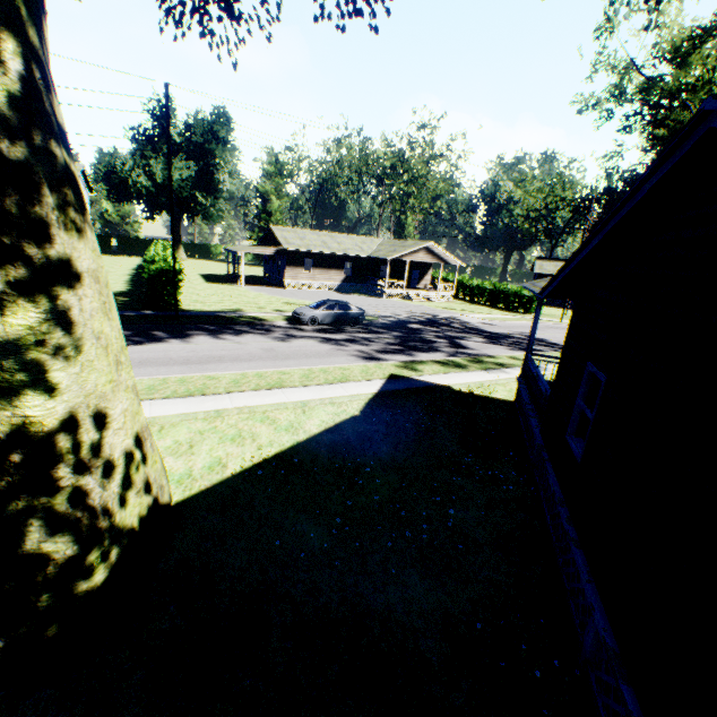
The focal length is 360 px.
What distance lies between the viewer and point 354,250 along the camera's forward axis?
141ft

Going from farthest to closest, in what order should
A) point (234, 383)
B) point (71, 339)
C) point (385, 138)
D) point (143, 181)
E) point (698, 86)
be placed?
1. point (385, 138)
2. point (143, 181)
3. point (698, 86)
4. point (234, 383)
5. point (71, 339)

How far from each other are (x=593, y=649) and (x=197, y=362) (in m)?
14.6

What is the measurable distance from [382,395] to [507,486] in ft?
18.6

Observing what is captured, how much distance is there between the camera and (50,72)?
4.55 m

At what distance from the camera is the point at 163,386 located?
12162 millimetres

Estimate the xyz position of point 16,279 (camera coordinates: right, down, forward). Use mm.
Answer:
(-3894, -898, 4146)

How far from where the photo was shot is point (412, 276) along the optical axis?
157 feet

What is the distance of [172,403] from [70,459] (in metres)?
6.64

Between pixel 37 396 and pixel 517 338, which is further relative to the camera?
pixel 517 338

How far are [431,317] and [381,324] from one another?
22.6 feet

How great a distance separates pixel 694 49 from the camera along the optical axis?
15223mm

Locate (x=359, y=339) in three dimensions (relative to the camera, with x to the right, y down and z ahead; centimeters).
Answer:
(8, -111, 2143)

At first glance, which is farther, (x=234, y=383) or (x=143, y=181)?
(x=143, y=181)

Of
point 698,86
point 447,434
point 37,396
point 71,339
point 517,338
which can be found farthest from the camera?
point 517,338

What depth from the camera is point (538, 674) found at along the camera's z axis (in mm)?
4776

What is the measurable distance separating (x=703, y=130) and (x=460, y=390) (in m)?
12.0

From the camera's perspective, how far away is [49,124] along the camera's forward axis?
14.2 ft

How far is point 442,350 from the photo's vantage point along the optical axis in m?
21.1

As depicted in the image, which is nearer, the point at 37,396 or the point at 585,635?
the point at 37,396

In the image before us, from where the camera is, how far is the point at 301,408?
11.8m

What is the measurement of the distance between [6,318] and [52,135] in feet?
7.49

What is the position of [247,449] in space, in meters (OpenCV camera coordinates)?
(-2.81, 2.31, 9.22)
